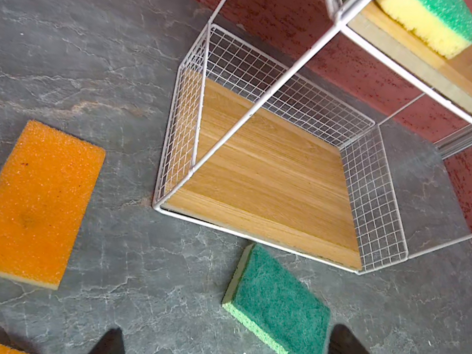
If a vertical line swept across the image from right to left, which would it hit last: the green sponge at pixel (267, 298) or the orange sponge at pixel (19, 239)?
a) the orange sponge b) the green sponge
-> a) the orange sponge
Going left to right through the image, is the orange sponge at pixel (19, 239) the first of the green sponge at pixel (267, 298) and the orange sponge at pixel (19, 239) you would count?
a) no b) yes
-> b) yes
